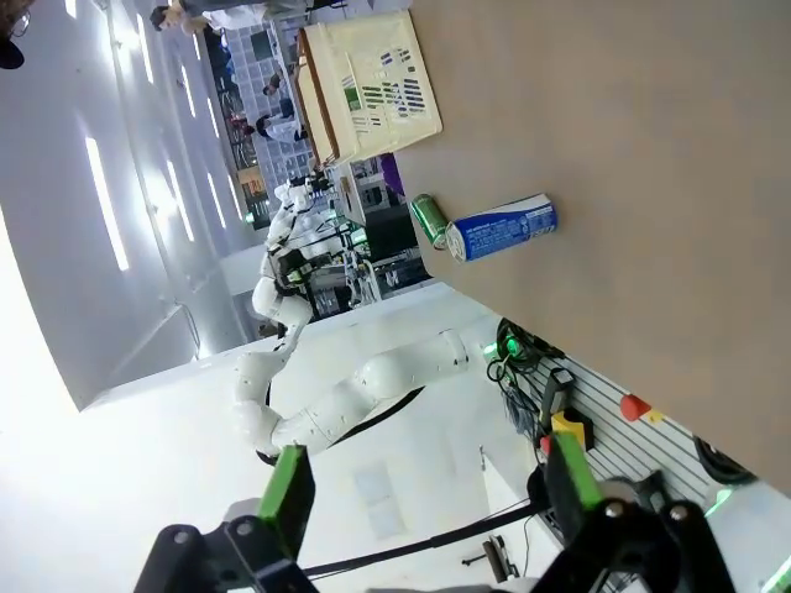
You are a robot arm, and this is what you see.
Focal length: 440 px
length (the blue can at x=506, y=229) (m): 0.143
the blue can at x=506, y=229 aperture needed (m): 0.049
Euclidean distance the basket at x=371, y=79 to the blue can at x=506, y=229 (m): 0.413
